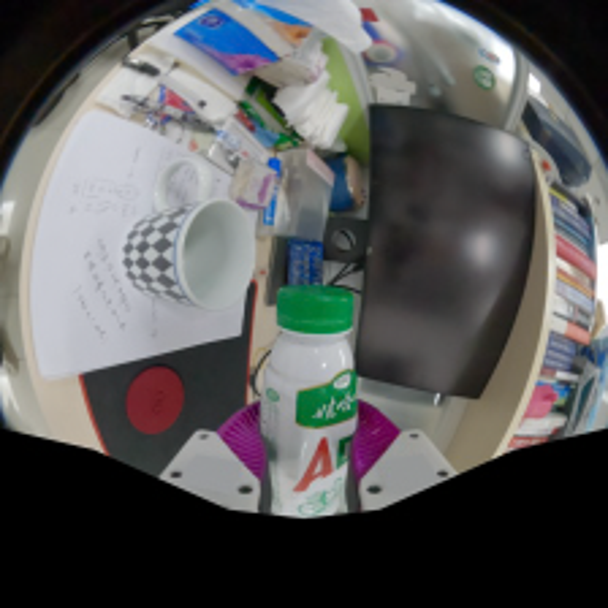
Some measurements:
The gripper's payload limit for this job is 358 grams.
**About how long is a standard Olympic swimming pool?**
An Olympic swimming pool is 50 meters long.

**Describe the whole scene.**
A wide, fisheye view shows a cluttered desk with handwritten paper, a checkered cup, a dark screen and assorted small items. A white bottle stands at the front between the gripper's purple fingers. Rows of books can be seen on the right side.

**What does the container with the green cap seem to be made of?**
It seems to be made of plastic.

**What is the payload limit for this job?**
358 grams

**Work out how far the upright white bottle at column 316, row 408 is from the camera's viewpoint.**
About 9.2 cm.

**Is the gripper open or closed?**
The gripper is partly open, with its fingers on either side of the bottle.

